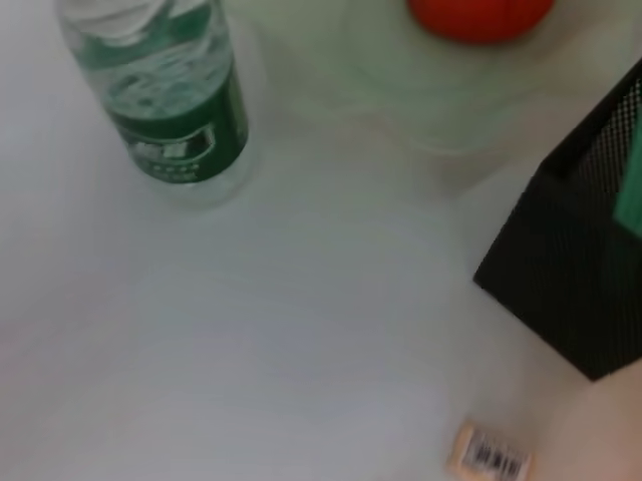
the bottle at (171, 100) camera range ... 0.235 metres.
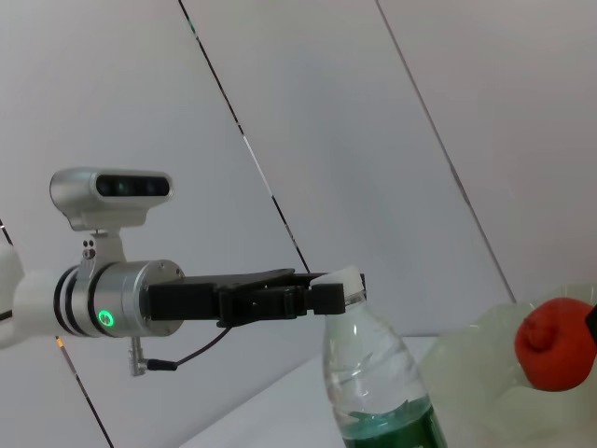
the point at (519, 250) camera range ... 0.626 metres.
